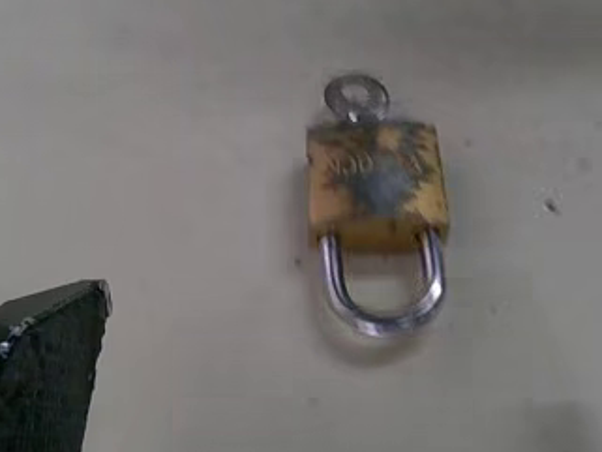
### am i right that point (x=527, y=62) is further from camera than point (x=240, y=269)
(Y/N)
Y

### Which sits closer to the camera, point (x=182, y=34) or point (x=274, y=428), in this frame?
point (x=274, y=428)

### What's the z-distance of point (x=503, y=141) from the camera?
5.4 inches

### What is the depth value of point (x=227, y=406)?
4.2 inches

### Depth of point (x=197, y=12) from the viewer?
6.2 inches

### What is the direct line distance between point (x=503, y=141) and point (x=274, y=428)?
2.7 inches

